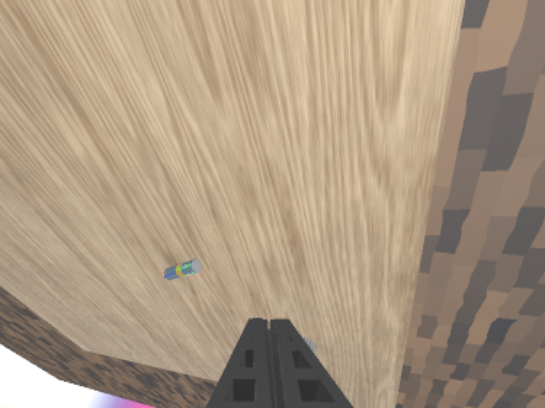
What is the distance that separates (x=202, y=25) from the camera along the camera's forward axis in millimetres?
195

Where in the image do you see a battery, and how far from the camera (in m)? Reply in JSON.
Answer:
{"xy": [182, 269], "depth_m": 0.361}

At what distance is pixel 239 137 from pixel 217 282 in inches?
7.95

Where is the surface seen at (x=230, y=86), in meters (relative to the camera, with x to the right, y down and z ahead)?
(-0.026, -0.070, 0.216)

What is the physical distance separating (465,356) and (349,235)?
64.78 inches

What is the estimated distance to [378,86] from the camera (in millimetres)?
198

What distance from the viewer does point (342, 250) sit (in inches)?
11.74

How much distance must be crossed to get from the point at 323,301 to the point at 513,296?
1171 millimetres

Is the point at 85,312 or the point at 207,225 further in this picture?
the point at 85,312

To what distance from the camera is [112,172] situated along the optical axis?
0.296 meters

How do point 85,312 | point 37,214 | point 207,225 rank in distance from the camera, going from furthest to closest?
1. point 85,312
2. point 37,214
3. point 207,225

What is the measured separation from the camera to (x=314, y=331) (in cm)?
41.4

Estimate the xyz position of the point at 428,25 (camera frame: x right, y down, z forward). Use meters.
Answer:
(0.069, -0.080, 0.174)

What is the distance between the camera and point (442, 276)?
4.093 feet

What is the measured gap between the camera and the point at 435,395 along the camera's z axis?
1.950 metres

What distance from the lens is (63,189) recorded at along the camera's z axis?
332mm

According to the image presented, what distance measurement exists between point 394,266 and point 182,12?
237mm
